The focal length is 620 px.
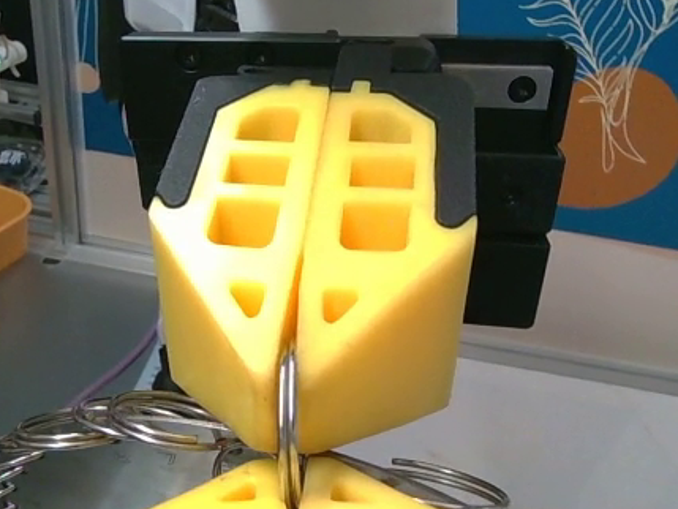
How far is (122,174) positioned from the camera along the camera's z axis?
74.4 centimetres

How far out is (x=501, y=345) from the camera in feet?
2.629

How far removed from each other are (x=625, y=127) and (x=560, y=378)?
280mm

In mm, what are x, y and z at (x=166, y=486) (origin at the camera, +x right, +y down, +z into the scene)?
(-143, 193, 501)

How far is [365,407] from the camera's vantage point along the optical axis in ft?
0.275

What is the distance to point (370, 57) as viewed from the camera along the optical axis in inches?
4.85

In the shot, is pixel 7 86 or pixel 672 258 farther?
pixel 7 86

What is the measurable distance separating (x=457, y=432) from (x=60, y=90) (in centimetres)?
56.2

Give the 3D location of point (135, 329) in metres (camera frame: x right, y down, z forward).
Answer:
(-0.222, 0.081, 0.658)

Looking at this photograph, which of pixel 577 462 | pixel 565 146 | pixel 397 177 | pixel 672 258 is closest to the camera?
pixel 397 177

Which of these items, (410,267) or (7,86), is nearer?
(410,267)

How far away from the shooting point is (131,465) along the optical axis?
512 millimetres

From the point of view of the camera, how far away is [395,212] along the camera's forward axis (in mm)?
95

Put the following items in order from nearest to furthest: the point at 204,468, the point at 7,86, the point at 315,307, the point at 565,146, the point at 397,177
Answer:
1. the point at 315,307
2. the point at 397,177
3. the point at 204,468
4. the point at 565,146
5. the point at 7,86

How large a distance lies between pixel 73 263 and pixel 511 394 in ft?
1.747

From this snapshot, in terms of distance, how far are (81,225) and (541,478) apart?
604 millimetres

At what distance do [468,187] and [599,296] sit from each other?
2.482 feet

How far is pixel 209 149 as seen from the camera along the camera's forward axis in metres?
0.104

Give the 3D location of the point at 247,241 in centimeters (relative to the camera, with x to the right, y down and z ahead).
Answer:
(-1.5, -0.2, 9.9)

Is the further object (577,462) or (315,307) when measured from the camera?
(577,462)

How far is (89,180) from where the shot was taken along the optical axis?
752 millimetres

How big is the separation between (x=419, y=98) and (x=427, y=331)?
4.7 cm

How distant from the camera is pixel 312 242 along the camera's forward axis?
9.0cm
